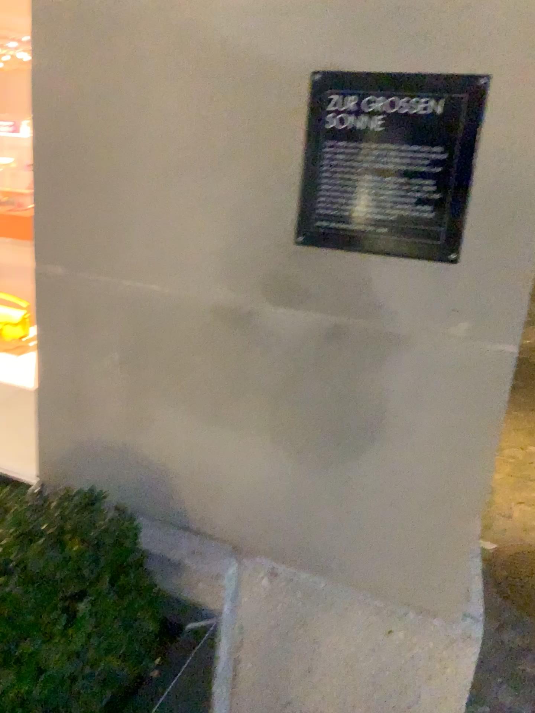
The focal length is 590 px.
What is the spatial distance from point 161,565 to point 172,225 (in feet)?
2.20

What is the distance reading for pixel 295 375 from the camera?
1116 millimetres

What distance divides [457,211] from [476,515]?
1.72 feet

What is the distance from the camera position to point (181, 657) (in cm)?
107

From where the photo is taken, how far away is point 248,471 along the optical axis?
120cm

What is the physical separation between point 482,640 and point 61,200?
6.35 feet

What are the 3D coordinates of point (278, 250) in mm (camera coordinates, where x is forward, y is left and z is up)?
(1075, -22, 178)

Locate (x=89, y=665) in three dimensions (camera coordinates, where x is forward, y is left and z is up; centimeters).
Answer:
(93, 28, -50)

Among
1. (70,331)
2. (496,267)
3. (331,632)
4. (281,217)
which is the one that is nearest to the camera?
(496,267)

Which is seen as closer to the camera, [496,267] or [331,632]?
[496,267]

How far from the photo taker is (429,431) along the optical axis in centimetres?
104

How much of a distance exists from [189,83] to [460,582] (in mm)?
1033

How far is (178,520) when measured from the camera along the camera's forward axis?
4.24ft

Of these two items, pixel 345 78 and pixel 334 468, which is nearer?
pixel 345 78

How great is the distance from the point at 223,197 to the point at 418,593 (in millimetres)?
823

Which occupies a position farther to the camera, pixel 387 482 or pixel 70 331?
pixel 70 331

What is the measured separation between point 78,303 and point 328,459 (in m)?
0.61

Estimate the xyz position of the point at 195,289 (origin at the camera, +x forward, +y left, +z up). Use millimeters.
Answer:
(1153, 139, 115)

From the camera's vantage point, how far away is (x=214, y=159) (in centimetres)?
108

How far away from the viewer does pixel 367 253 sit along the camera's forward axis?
1011 mm

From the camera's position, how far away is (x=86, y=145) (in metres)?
1.16

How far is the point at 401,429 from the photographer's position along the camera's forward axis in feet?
3.47

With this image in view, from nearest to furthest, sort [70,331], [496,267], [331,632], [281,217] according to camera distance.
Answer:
[496,267] < [281,217] < [331,632] < [70,331]
